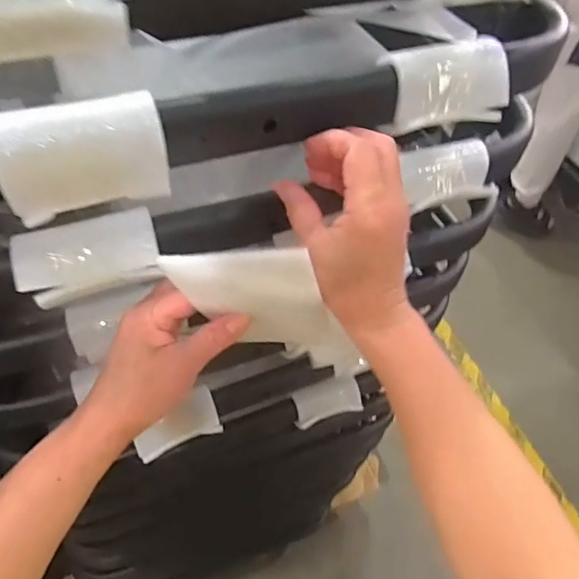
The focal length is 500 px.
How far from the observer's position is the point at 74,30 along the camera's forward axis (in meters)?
0.192

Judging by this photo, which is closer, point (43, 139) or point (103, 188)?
point (43, 139)

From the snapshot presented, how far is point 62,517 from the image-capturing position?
1.005ft

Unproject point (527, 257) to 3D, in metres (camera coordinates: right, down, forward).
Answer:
(1.052, -0.143, 2.214)

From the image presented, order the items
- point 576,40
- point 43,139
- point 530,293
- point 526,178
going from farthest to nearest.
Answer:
point 530,293
point 526,178
point 576,40
point 43,139

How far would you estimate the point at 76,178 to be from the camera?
0.261 m

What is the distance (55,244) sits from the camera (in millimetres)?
307

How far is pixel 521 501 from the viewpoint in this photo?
0.932 feet

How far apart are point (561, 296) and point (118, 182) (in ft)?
7.465

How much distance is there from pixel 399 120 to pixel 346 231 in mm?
88

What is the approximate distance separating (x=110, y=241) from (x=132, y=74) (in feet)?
0.689

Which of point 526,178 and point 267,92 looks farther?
point 526,178

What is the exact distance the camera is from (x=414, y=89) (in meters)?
0.303

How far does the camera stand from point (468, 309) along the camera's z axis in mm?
2462

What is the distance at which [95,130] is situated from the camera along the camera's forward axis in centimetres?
24.8

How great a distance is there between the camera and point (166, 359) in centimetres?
30.6

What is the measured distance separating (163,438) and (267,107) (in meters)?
0.347

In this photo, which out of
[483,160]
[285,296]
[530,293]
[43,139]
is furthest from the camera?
[530,293]

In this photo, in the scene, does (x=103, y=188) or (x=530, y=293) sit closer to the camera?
(x=103, y=188)

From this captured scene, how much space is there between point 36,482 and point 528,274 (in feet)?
7.553

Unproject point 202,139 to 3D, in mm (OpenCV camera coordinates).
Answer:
(-48, -82, 274)

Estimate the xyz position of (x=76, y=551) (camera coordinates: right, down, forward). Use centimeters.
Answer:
(-32.4, 39.5, 78.6)

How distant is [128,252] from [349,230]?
13.9 cm
